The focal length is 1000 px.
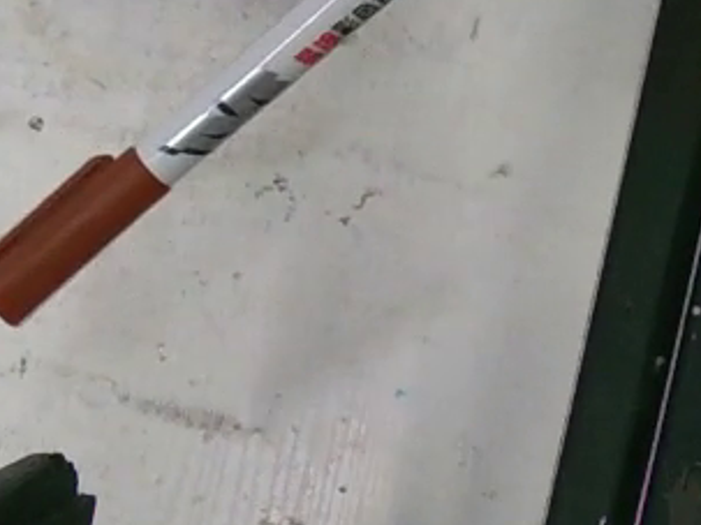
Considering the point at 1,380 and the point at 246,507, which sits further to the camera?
the point at 1,380

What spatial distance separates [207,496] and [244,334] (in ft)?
0.170

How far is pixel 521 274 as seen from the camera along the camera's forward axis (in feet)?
1.022

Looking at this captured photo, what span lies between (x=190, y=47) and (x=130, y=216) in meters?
0.169

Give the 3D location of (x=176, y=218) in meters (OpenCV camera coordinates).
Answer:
(-0.056, -0.013, 0.333)

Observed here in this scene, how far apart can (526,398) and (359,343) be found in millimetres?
54

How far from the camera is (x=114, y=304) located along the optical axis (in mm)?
328

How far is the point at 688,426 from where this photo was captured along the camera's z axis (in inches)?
11.55

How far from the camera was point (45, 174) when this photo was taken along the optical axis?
0.343 m

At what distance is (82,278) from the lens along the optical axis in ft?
1.089

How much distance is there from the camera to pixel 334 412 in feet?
1.014

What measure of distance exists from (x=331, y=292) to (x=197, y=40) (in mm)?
99

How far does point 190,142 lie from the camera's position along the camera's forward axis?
7.45 inches

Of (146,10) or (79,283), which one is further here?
(146,10)

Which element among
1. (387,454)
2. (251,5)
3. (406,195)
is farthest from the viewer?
(251,5)

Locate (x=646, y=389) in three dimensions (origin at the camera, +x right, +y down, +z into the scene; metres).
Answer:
(0.090, 0.039, 0.299)

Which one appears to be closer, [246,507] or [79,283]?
[246,507]

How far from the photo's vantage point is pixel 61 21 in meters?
0.357

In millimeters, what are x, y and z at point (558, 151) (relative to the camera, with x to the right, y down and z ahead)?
(67, -35, 320)

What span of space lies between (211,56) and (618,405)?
176 mm

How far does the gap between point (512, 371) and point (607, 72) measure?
0.101 metres

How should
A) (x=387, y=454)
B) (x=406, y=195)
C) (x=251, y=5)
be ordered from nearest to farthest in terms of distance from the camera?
(x=387, y=454) < (x=406, y=195) < (x=251, y=5)

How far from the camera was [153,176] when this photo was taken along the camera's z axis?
18.9 centimetres
